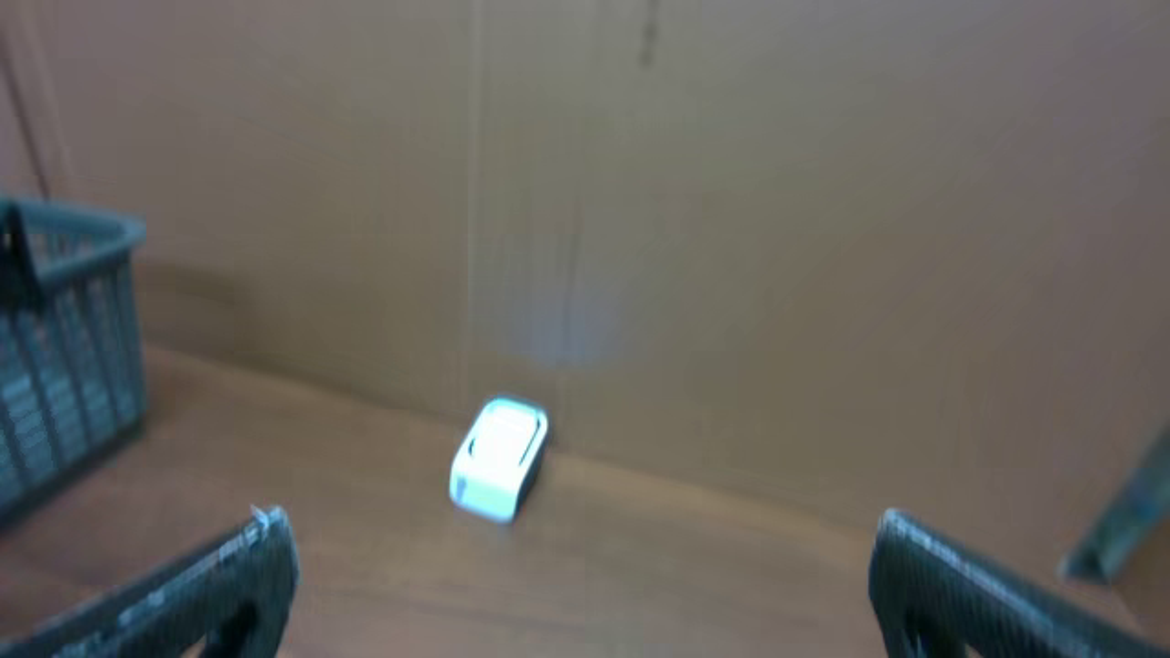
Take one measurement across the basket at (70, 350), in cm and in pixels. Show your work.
Real size ≈ 31.6 cm
Opposite edges: (72, 209), (72, 474)
Apparent size = 474 - 209 = 265 px
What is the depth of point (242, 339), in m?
0.946
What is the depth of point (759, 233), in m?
0.658
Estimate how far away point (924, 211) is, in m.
0.602
